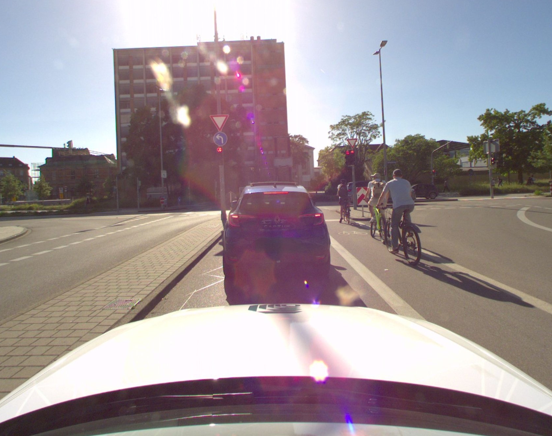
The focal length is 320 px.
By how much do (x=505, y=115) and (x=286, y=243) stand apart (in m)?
52.4

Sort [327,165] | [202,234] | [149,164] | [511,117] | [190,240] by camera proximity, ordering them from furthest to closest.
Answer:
[327,165], [149,164], [511,117], [202,234], [190,240]

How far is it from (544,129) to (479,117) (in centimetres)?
794

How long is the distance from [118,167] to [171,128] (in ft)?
119

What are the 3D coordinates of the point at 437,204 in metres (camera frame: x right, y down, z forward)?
(9.83, -0.87, 19.72)

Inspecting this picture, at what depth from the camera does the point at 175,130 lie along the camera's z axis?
48.4 metres

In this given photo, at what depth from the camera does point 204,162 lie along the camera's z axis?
172 feet

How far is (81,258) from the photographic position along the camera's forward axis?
24.5 ft

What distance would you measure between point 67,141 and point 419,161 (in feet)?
127

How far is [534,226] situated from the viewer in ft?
34.6

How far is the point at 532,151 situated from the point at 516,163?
88.2 inches

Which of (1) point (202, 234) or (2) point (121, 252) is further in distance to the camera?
(1) point (202, 234)

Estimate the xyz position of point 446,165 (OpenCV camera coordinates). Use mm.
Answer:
(23478, -7325, 44071)

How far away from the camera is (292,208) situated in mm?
5124

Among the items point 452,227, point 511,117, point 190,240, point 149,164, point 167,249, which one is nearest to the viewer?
point 167,249

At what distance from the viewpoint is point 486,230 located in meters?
10.1

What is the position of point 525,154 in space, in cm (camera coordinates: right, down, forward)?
(3257, -835, 4159)

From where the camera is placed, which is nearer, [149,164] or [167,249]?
[167,249]

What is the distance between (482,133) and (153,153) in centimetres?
5027

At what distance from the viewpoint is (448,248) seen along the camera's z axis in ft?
24.5

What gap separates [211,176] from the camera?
50.7 metres

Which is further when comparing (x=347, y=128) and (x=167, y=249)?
(x=347, y=128)

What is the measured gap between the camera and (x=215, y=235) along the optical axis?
916 cm
